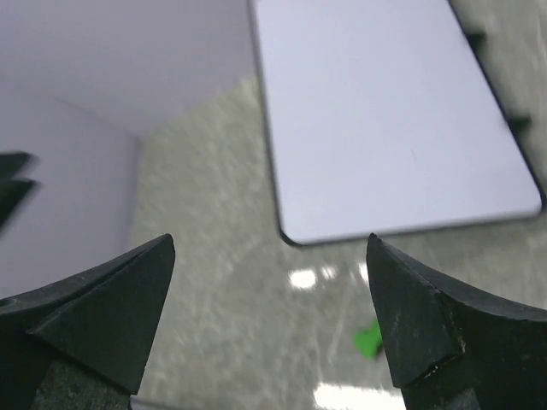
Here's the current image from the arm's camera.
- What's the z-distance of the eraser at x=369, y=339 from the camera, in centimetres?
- 44.8 cm
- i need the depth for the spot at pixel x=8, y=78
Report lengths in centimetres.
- 79.1 cm
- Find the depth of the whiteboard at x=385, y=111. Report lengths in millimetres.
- 380 mm
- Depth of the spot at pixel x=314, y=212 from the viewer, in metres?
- 0.393 m
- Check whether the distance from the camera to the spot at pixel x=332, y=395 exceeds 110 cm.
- nope
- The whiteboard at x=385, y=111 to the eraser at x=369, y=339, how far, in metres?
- 0.296 m
